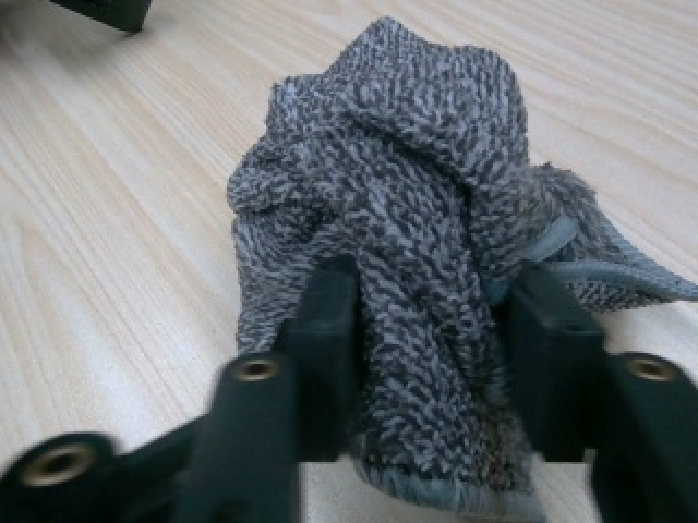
[INFO] distance to pixel <27, 349> minus distance to pixel <293, 399> (m): 0.10
[INFO] extra camera distance pixel <236, 127> compared to pixel <66, 378> (m): 0.05
[INFO] pixel <25, 118> depth estimate (m): 0.23
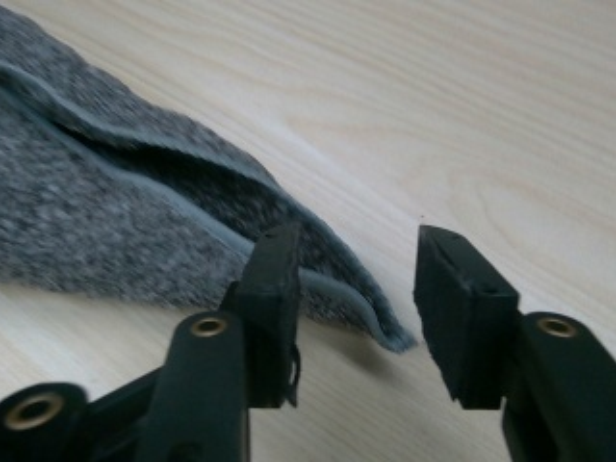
[INFO] extra camera distance pixel <337, 170> compared to pixel <312, 305> (m): 0.05
[INFO] pixel <609, 335> depth estimate (m): 0.14
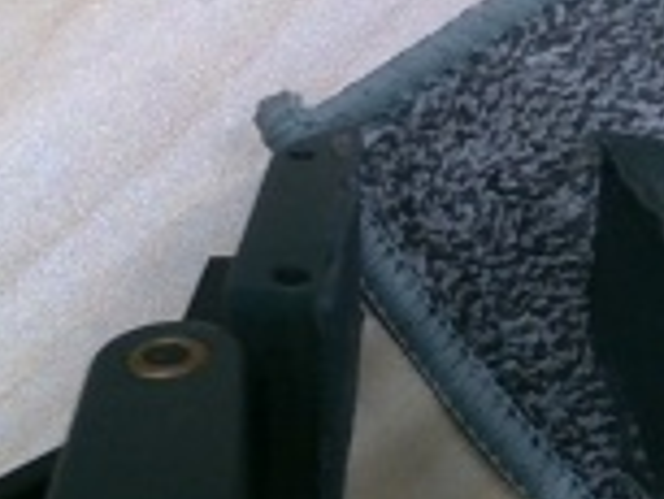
[INFO] extra camera distance pixel <132, 167> compared to pixel <562, 232> (m): 0.02
[INFO] pixel <483, 370> depth estimate (m): 0.11
